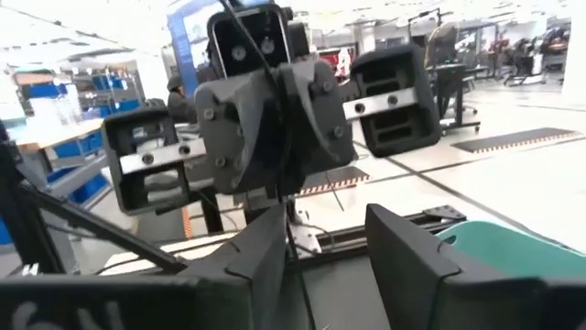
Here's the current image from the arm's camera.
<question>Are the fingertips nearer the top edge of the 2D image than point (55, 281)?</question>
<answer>yes</answer>
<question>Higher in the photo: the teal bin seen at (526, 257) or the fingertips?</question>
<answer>the fingertips</answer>
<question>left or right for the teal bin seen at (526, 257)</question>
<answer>right</answer>
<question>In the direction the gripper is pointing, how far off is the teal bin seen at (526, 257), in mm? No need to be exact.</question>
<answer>242</answer>
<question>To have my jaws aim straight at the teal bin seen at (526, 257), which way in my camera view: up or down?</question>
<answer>down</answer>
